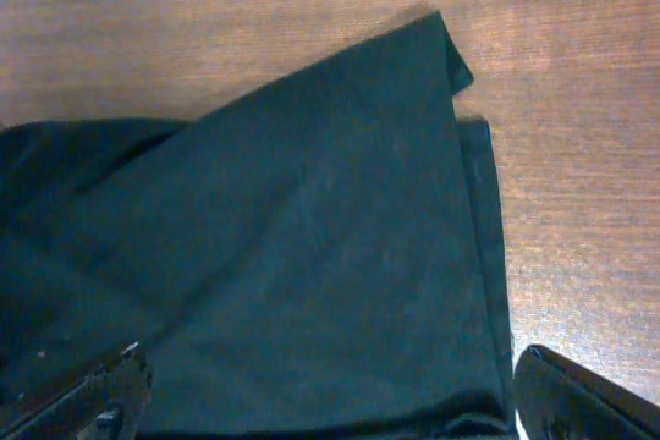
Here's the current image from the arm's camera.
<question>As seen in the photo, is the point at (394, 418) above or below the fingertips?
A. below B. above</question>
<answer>A.</answer>
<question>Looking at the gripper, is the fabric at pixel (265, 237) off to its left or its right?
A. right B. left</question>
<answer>B.</answer>
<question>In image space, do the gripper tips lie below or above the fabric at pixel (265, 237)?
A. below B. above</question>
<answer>A.</answer>
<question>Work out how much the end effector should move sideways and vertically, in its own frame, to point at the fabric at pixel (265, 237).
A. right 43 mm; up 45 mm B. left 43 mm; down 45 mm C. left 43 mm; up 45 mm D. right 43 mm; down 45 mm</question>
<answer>B.</answer>
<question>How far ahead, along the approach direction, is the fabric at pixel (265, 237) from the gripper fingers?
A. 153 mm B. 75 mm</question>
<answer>A.</answer>
